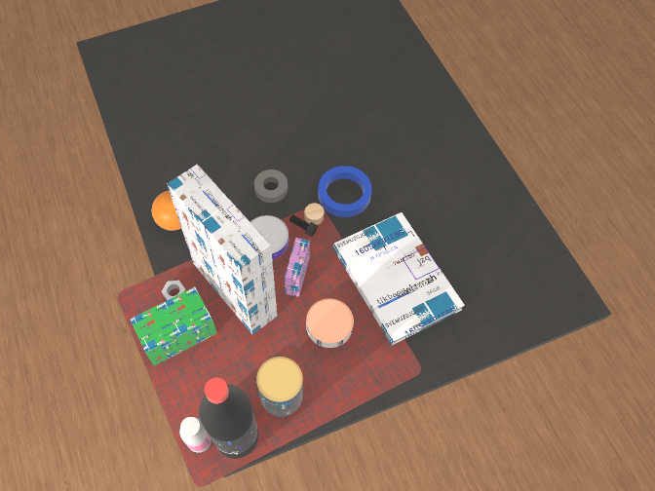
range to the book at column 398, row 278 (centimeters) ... 123
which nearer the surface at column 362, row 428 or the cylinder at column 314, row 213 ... cylinder at column 314, row 213
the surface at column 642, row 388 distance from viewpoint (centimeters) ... 214
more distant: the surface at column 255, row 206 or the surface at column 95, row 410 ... surface at column 95, row 410
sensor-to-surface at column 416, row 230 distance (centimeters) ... 130
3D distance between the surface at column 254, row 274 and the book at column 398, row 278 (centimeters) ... 34
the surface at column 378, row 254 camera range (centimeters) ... 125
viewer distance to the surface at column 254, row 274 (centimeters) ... 99
